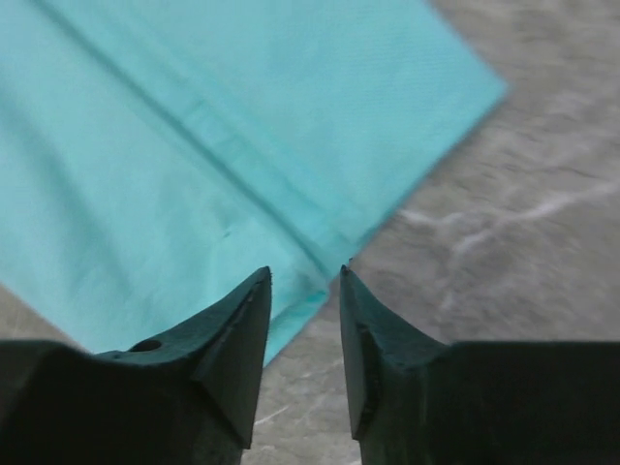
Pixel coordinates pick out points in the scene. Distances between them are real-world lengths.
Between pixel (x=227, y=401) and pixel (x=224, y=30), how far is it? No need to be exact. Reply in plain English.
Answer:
About 157 mm.
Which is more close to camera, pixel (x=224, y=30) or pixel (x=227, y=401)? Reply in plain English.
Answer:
Going with pixel (x=227, y=401).
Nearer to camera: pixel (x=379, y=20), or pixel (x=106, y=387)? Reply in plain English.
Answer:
Pixel (x=106, y=387) is closer to the camera.
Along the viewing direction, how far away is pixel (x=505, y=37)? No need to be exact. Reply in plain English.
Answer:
I'd say 173 mm.
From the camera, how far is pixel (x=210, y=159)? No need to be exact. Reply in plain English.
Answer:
I'd say 183 mm.
